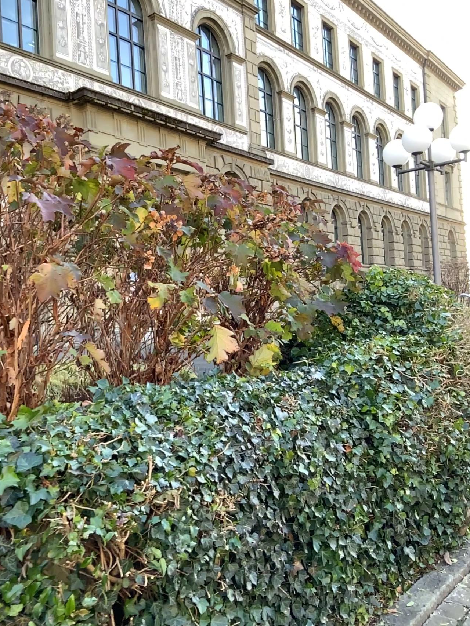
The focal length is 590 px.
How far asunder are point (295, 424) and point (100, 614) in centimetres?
133

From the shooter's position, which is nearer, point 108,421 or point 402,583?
point 108,421

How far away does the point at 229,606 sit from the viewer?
7.01 feet

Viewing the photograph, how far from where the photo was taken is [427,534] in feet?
12.0

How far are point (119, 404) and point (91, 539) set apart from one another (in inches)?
25.6

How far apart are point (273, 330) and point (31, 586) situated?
6.92ft

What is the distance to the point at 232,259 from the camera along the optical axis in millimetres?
3231

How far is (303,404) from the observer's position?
2990mm

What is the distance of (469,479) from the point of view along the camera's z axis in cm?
403

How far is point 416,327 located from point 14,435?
313cm

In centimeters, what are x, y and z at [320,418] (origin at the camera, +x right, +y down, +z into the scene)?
(43, 53, 296)

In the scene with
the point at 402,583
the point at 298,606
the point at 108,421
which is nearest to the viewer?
the point at 108,421

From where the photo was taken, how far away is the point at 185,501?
6.64ft

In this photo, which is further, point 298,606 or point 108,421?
point 298,606

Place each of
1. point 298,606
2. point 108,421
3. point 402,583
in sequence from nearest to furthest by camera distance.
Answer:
point 108,421
point 298,606
point 402,583

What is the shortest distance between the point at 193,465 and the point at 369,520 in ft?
4.49

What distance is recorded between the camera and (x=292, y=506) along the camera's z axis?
2.59m

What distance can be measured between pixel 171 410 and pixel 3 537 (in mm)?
873

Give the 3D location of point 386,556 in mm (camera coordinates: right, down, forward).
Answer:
(812, 1306, 3172)

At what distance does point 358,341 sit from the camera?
3.88 meters

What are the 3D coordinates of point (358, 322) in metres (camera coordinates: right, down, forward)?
(0.92, 0.07, 4.36)

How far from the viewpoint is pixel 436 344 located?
165 inches
